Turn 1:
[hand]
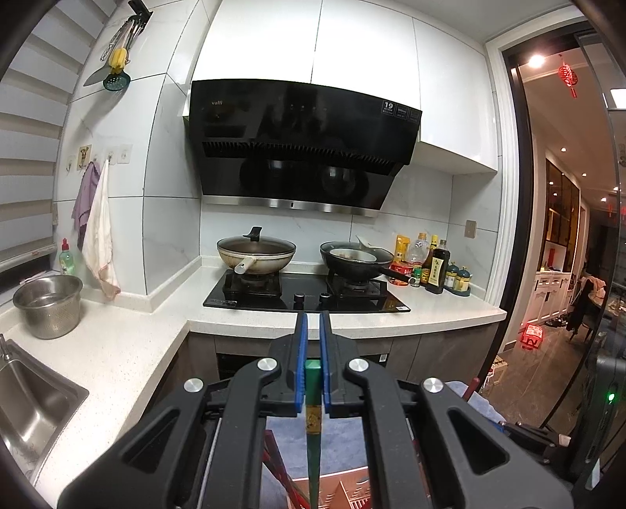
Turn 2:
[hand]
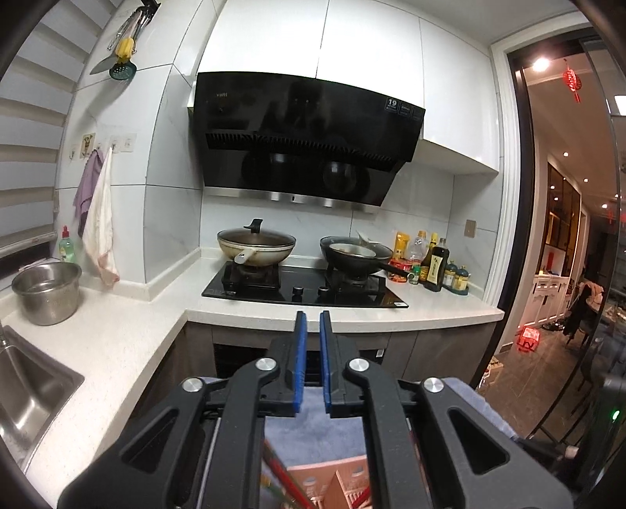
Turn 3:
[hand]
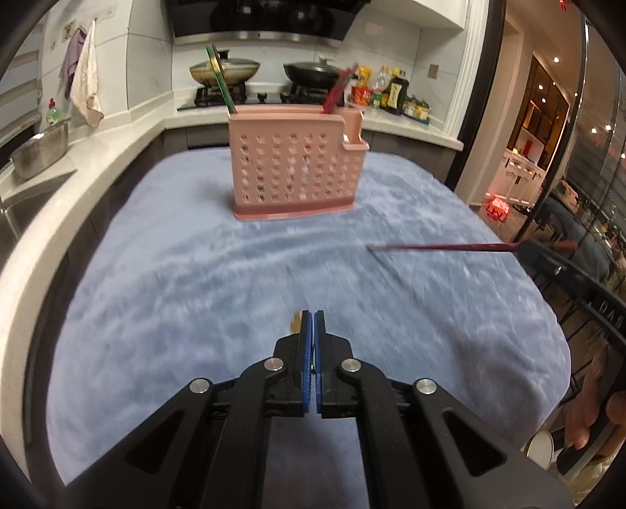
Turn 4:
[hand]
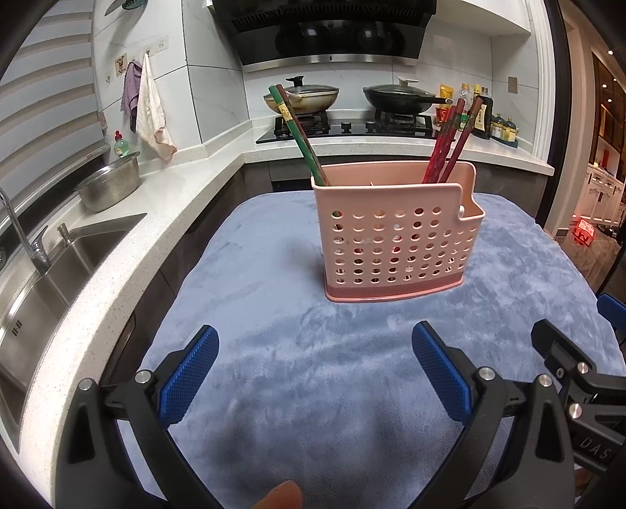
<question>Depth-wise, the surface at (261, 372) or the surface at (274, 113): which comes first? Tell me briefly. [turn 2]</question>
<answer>Looks like the surface at (261, 372).</answer>
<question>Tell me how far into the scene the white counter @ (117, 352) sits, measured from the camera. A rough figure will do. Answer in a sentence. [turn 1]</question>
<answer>It's 395 mm away.</answer>
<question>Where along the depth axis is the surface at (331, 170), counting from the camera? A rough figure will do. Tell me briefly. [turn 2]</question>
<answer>About 1047 mm from the camera.</answer>
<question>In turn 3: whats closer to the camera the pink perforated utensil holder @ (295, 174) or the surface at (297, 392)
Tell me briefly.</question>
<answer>Going with the surface at (297, 392).</answer>
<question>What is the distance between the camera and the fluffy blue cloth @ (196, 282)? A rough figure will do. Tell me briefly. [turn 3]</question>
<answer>227 mm or so.</answer>
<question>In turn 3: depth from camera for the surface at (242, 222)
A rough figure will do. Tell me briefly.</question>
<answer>Depth: 312 mm.</answer>
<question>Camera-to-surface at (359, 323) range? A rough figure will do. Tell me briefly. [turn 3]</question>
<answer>222 mm from the camera.</answer>
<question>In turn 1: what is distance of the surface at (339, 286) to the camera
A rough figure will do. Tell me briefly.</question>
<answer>Somewhere near 1013 mm.</answer>
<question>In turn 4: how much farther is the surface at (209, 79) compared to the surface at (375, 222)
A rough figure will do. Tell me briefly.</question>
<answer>About 464 mm further away.</answer>
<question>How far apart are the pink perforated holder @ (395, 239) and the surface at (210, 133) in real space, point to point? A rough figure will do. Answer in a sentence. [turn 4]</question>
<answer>I'd say 822 mm.</answer>
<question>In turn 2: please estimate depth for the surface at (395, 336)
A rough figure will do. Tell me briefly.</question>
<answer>779 mm or so.</answer>
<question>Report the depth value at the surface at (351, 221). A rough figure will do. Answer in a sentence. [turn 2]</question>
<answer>Its depth is about 1261 mm.</answer>
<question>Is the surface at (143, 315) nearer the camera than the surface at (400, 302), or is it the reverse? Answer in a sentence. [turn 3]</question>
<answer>That would be the surface at (143, 315).</answer>
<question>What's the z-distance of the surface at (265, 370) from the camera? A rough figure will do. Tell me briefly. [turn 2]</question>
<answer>71 mm or so.</answer>
